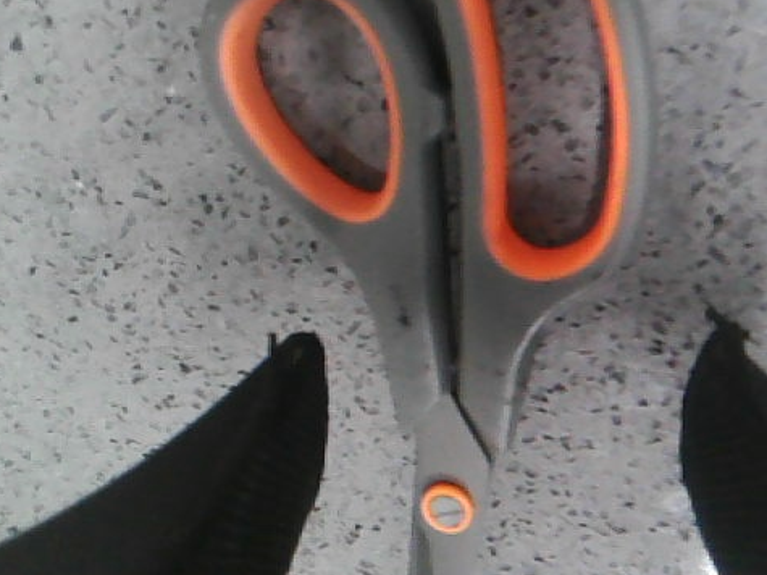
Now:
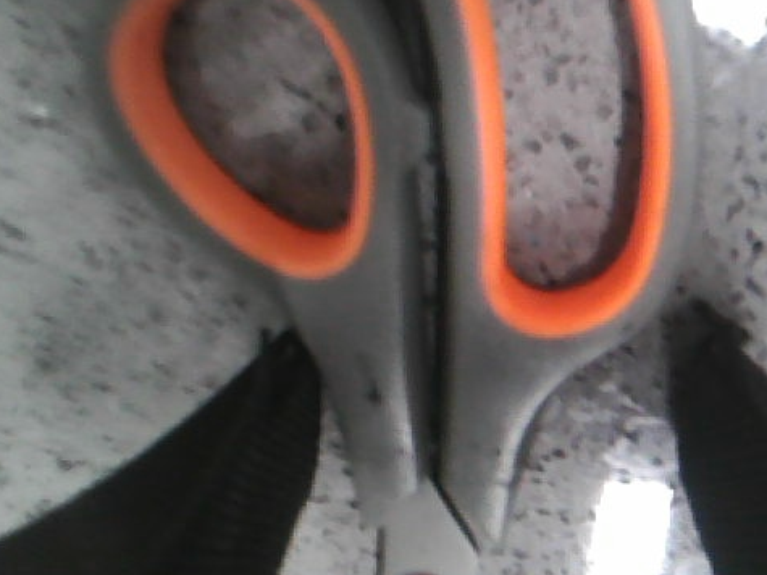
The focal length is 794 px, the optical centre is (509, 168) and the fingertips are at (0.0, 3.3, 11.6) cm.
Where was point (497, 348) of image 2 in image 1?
[496, 287]
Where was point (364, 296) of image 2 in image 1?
[395, 240]
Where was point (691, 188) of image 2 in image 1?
[650, 163]
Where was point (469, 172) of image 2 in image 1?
[472, 144]
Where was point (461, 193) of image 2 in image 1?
[466, 160]
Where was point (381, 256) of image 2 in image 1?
[408, 208]
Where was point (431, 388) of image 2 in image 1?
[452, 320]
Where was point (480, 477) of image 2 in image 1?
[488, 394]
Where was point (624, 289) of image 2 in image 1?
[595, 243]
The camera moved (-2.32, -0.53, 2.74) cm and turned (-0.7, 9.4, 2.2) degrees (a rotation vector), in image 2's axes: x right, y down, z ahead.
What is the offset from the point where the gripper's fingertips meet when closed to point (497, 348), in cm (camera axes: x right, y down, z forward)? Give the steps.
Match in image 1: (496, 287)
Lens distortion: small
Corrected for the turn = (496, 287) rotated by (0.7, -9.4, -2.2) degrees = (369, 282)
Parallax in x = 369 - 497 = -128 px
Pixels from centre = 369 - 509 = -140 px
Depth = (focal length * move right - pixels from centre * move ahead) / parallax = (794 * (-2.32) - (-140) * 2.74) / (-128) = (-1842.08 - (-383.6)) / (-128) = -1458.48 / (-128) = 11.4 cm
Right of the camera = (x - centre x) * depth / focal length = (497 - 509) * 11.4 / 794 = -0.2 cm
Down from the camera = (y - centre y) * depth / focal length = (348 - 168) * 11.4 / 794 = 2.6 cm
Offset = (right, down, depth) - fingertips = (-0.2, 2.6, 11.4) - (0.0, 3.3, 11.6) = (-0.2, -0.7, -0.2) cm
Would closing now pinch that exact spot? yes
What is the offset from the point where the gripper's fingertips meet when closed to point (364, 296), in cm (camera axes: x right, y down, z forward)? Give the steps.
Match in image 1: (395, 240)
Lens distortion: small
Corrected for the turn = (395, 240) rotated by (0.7, -9.4, -2.2) degrees = (261, 240)
Parallax in x = 261 - 364 = -103 px
Pixels from centre = 261 - 509 = -248 px
Depth = (focal length * move right - pixels from centre * move ahead) / parallax = (794 * (-2.32) - (-248) * 2.74) / (-103) = (-1842.08 - (-679.52)) / (-103) = -1162.56 / (-103) = 11.3 cm
Right of the camera = (x - centre x) * depth / focal length = (364 - 509) * 11.3 / 794 = -2.1 cm
Down from the camera = (y - centre y) * depth / focal length = (296 - 168) * 11.3 / 794 = 1.8 cm
Offset = (right, down, depth) - fingertips = (-2.1, 1.8, 11.3) - (0.0, 3.3, 11.6) = (-2.1, -1.5, -0.3) cm
Would closing now pinch that exact spot? maybe
